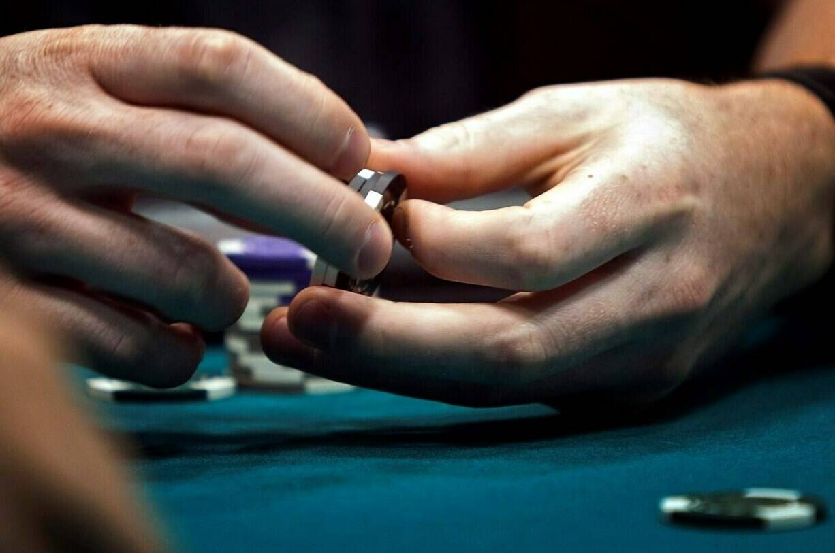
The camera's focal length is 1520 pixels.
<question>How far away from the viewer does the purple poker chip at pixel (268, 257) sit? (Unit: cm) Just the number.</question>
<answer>49.1</answer>
